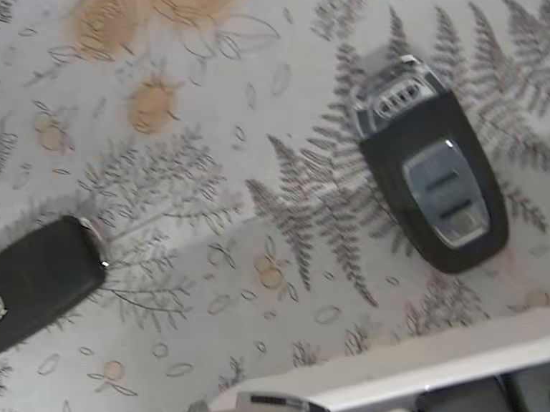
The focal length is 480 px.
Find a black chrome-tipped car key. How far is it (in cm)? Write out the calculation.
Position in the image: (420, 145)
Endpoints: (381, 71), (479, 262)
Span in the image = sqrt((479 - 381)^2 + (262 - 71)^2) = 215 px
Physical span ≈ 7.7 cm
Depth = focal length * physical span / span in the image = 480 * 7.7 / 215 = 17.2 cm
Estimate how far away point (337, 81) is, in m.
0.196
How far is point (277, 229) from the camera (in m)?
0.201
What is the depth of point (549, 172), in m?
0.190
